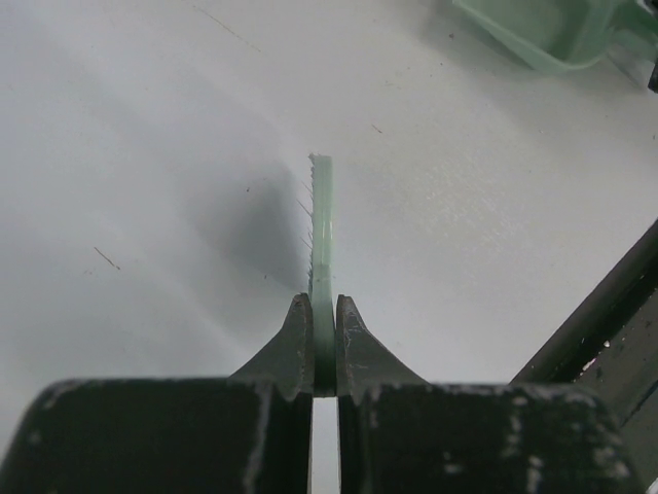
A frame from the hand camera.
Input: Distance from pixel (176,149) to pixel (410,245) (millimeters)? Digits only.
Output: 205
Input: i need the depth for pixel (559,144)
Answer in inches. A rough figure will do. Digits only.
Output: 14
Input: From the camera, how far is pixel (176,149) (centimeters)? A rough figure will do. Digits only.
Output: 32
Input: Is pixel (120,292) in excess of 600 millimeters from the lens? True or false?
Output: false
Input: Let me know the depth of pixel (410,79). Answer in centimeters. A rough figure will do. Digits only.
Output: 34
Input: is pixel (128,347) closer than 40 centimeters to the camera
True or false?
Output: true
